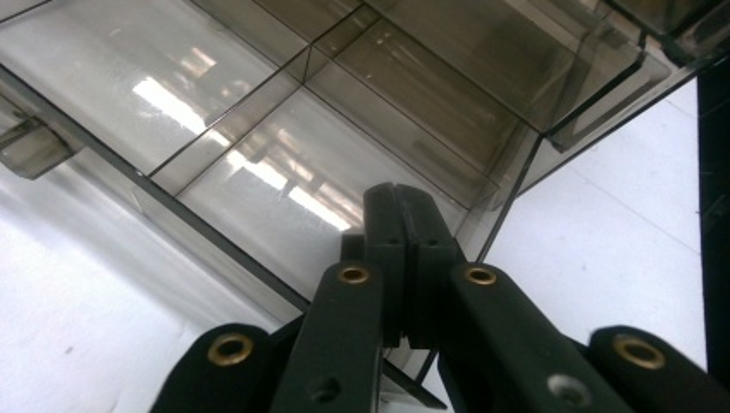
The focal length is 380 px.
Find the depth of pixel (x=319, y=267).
Around 10.8 centimetres.
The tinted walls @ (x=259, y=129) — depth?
Around 12.1 centimetres.
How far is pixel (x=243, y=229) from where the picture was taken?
Around 10.6 centimetres.
